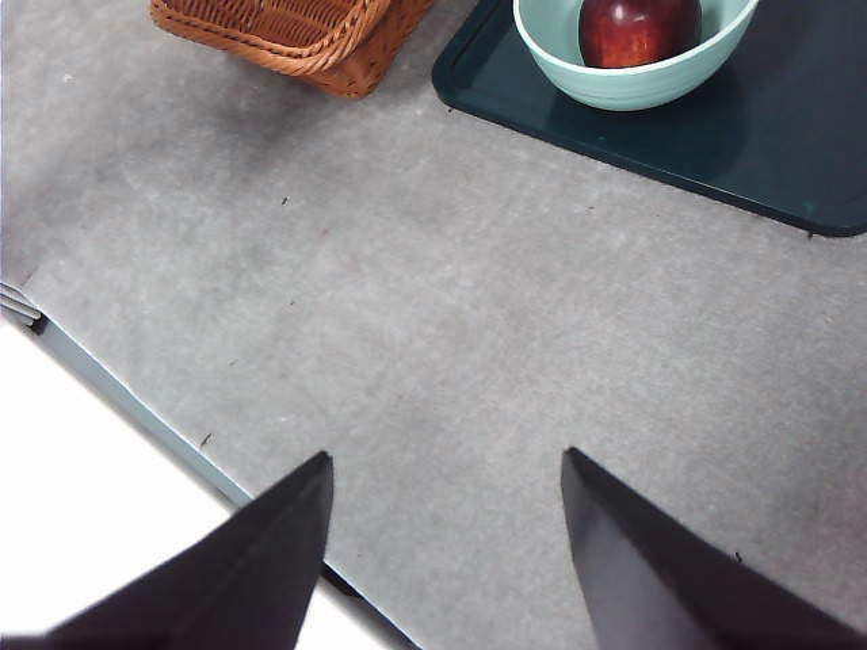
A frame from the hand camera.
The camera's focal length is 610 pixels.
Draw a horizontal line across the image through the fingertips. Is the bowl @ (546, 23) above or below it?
In the image, the bowl @ (546, 23) is above the fingertips.
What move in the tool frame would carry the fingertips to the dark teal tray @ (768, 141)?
In the gripper's own frame, the offset from the fingertips to the dark teal tray @ (768, 141) is 16.2 cm right, 4.6 cm up and 21.5 cm forward.
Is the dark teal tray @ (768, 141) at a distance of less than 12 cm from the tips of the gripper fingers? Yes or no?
No.
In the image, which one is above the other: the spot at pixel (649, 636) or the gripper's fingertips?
The gripper's fingertips appear above the spot at pixel (649, 636) in the image.
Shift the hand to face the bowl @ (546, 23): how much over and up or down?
5.5 cm right and 10.4 cm up in the tool frame.
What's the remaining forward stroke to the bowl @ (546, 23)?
Looks like 26.7 cm.
